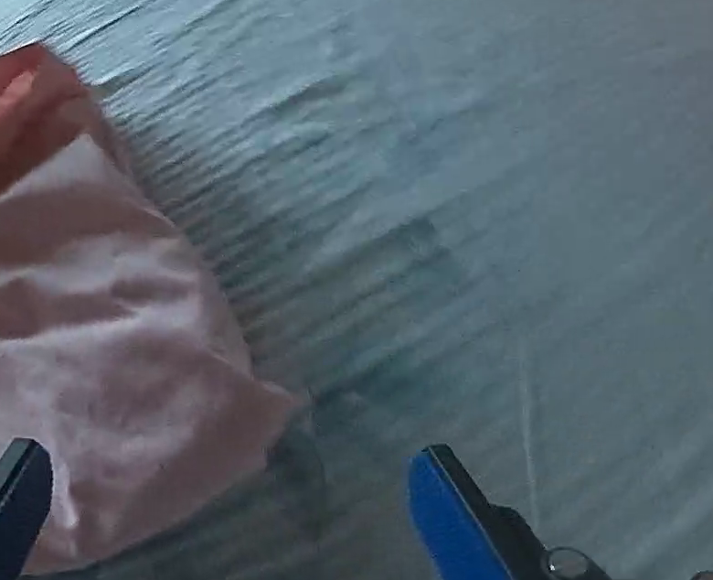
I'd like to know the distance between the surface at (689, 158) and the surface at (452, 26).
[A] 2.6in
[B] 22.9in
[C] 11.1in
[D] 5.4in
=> D
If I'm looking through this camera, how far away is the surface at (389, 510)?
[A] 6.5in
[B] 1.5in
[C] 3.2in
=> A
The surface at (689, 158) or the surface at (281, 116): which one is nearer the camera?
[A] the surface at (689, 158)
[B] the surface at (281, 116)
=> A
